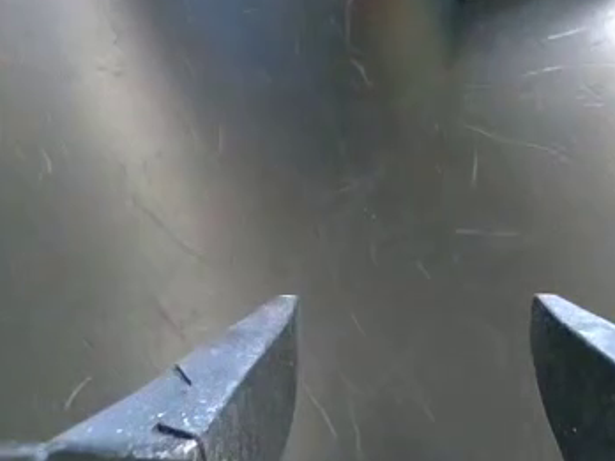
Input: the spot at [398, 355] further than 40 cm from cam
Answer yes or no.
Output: no
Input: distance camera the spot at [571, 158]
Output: 25.5 cm
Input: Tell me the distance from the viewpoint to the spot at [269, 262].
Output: 24.6 cm
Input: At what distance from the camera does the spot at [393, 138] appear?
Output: 26.7 cm
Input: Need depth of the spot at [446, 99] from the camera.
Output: 27.4 cm
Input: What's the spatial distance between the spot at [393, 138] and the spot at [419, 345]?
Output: 9.8 cm
